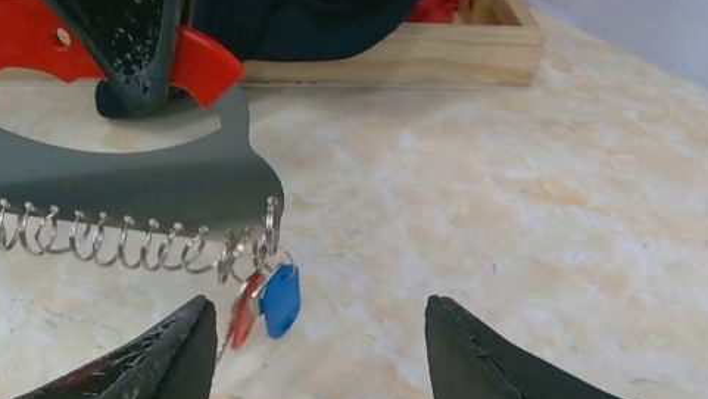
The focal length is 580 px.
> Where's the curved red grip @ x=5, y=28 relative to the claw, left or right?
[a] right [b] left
[b]
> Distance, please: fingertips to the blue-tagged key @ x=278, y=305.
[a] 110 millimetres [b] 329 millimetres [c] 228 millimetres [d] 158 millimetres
[a]
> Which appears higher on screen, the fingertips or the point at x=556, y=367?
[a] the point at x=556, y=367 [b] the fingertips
[b]
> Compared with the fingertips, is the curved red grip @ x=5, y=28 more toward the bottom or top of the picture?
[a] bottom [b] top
[b]
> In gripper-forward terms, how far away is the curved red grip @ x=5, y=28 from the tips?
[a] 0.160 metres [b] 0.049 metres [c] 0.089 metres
[c]
